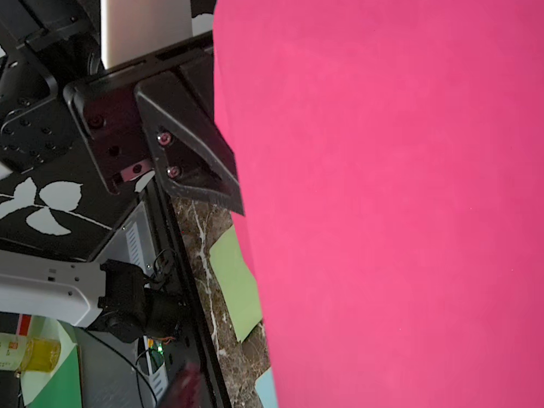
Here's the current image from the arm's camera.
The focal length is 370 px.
Relative to my fingertips, how far to the side is the pink sheet at pixel (494, 31) (centimeters)? Leave out the unit. Positive means right. +2.6
Up or down in my own frame, to aim at the pink sheet at pixel (494, 31)? up
Depth of the pink sheet at pixel (494, 31) from the viewer (centimeters)? Leave out the unit. 3.8
